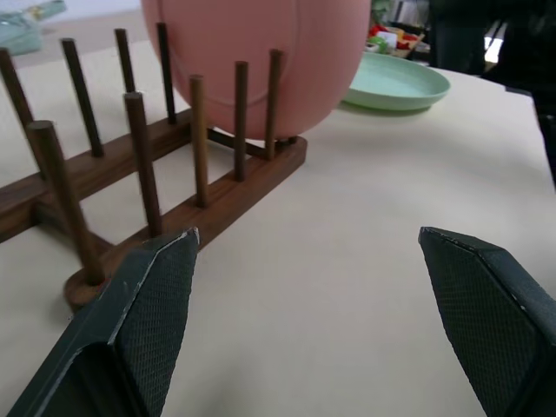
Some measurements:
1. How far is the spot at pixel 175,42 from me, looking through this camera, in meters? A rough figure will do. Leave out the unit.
0.25
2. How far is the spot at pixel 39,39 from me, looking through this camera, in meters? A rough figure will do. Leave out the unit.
0.46
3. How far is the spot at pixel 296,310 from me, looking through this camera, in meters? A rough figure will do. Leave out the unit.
0.17
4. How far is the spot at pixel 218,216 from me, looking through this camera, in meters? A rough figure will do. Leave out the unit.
0.21
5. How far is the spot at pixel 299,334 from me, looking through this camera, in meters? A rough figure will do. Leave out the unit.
0.16
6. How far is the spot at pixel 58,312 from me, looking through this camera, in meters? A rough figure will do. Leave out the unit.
0.16
